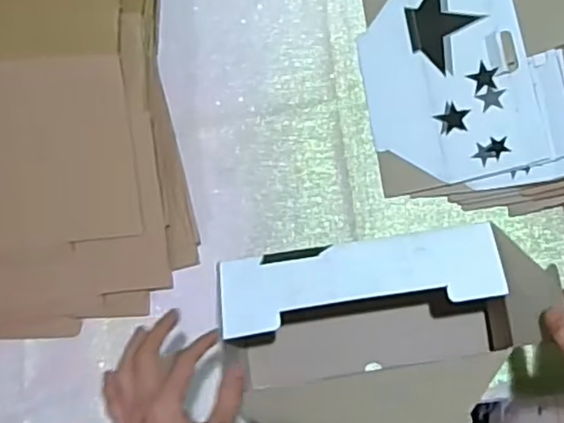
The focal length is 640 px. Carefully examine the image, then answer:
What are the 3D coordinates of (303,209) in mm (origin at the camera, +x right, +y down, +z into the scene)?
(26, -3, 751)

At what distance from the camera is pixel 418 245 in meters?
0.606

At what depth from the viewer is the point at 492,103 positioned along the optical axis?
69.2 centimetres

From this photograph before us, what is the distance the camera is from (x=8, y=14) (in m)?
0.830

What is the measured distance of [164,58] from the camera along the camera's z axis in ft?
2.637

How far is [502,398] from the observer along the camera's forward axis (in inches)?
26.80

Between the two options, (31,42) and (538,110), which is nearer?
(538,110)

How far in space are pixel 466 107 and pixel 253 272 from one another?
305 millimetres

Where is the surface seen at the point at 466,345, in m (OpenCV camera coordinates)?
(0.198, 0.145, 0.683)

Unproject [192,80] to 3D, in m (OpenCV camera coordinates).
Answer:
(-0.107, -0.159, 0.792)

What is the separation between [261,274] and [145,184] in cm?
18.5

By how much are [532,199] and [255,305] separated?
0.320 metres

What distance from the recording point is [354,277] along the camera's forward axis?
1.983 feet

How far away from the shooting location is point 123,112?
704 millimetres

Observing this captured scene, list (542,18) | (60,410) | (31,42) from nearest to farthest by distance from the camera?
1. (542,18)
2. (60,410)
3. (31,42)

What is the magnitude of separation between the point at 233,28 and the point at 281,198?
0.226m

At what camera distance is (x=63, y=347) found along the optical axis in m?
0.751

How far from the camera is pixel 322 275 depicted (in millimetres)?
611

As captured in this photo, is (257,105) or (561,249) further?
(257,105)

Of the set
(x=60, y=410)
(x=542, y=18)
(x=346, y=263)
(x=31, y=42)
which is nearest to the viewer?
(x=346, y=263)

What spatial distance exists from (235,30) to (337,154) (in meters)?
0.205

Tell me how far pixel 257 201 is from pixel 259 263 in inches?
5.90

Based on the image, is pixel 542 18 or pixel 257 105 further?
pixel 257 105
